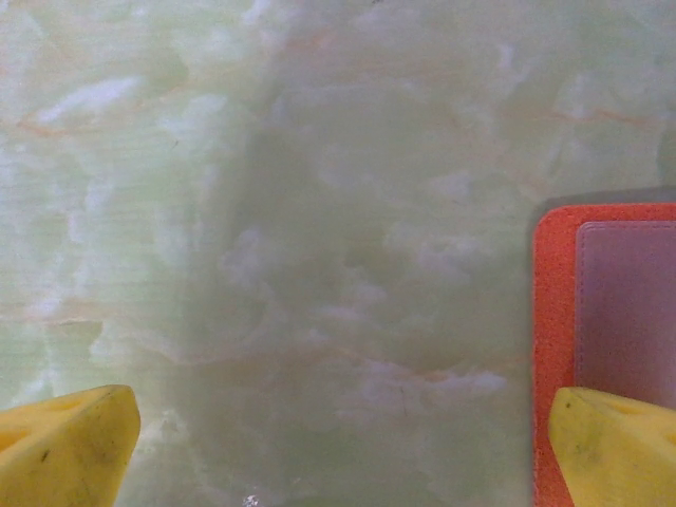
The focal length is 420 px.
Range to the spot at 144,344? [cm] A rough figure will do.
Somewhere near 11 centimeters.
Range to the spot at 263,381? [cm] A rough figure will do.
Somewhere near 10 centimeters.
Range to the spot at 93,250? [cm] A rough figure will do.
Somewhere near 11 centimeters.
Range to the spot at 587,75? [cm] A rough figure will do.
Somewhere near 10 centimeters.
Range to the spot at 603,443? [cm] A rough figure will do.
Somewhere near 7 centimeters.
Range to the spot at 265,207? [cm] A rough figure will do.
Somewhere near 11 centimeters.
